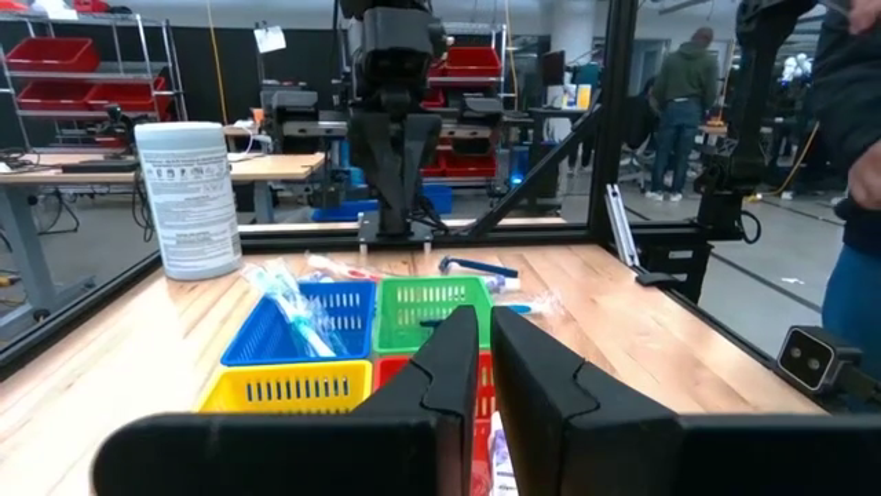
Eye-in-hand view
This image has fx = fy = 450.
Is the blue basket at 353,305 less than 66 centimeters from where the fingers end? Yes
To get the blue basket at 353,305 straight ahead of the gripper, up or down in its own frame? Down
